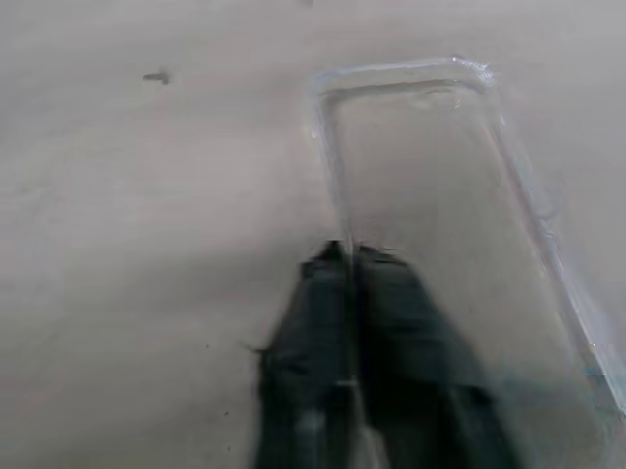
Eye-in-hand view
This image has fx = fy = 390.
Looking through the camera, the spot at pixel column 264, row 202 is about 4 inches away.
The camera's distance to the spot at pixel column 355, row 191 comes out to 4 inches.
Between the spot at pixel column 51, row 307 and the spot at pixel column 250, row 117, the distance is 3 inches.
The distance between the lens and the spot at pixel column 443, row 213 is 4 inches.
